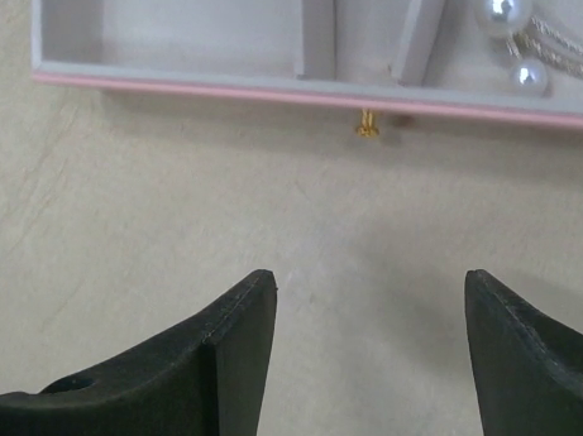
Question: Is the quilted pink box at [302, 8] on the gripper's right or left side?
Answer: left

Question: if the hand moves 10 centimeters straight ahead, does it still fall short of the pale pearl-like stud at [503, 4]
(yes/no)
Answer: no

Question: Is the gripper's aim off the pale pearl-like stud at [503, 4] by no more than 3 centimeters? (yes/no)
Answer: no

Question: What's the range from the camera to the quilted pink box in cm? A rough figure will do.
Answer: 15 centimeters

